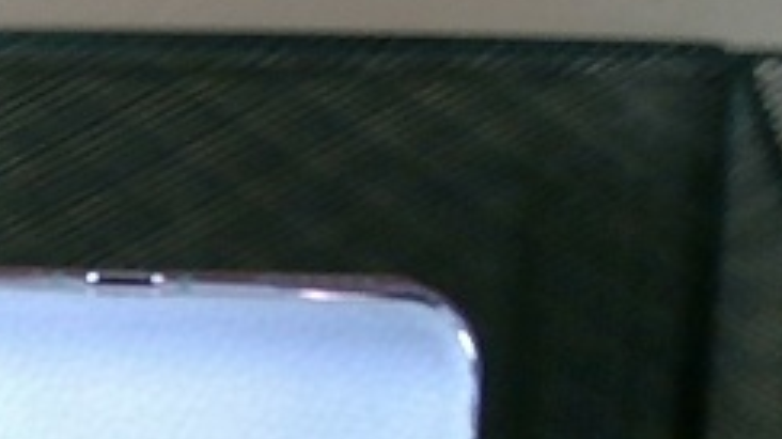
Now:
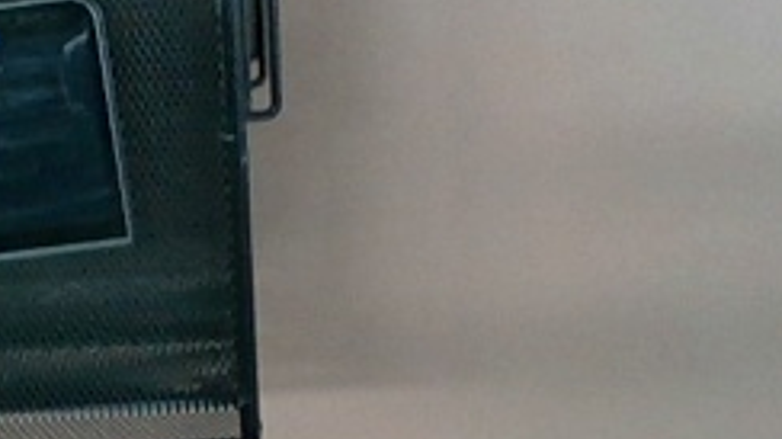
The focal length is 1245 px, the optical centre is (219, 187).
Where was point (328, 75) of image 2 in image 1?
out of view
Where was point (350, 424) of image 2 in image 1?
out of view
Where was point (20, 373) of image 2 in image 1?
out of view
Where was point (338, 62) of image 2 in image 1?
out of view
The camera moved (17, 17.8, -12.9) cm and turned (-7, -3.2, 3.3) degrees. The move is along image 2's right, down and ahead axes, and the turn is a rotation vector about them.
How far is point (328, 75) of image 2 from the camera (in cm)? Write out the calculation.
Same point in image 1: out of view, so can't triangulate
Estimated depth ≈ 53.2 cm
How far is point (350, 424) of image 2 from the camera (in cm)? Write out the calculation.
Same point in image 1: out of view, so can't triangulate
Estimated depth ≈ 57.2 cm
